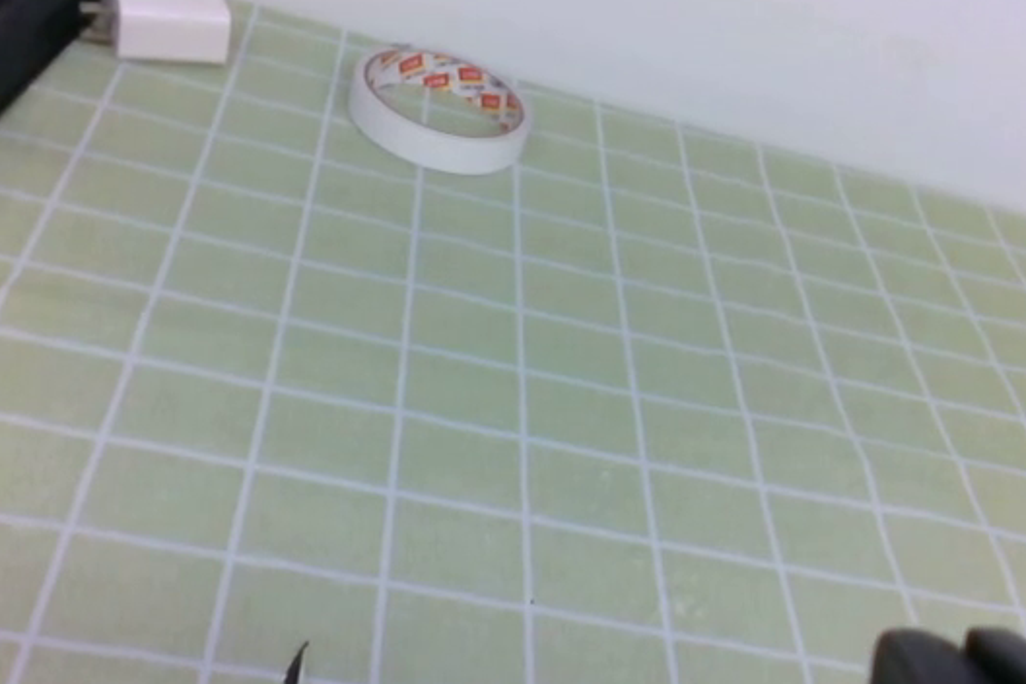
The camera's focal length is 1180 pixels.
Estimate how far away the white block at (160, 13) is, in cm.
55.1
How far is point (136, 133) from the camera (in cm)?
52.9
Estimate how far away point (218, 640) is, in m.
0.35
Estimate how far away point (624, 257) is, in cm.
57.3
